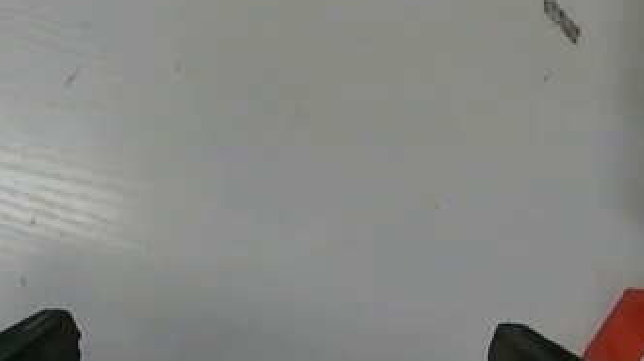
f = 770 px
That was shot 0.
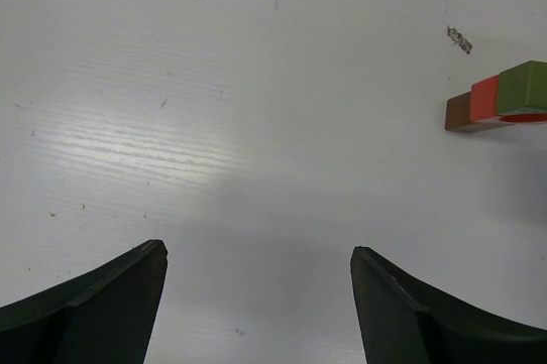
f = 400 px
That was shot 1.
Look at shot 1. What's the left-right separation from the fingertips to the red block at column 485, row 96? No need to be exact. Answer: 166 mm right
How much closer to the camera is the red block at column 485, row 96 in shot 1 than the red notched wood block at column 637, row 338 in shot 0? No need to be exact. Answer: 149 mm
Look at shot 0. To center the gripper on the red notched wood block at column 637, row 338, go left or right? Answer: Right
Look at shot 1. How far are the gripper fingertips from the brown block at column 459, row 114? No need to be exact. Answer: About 279 mm
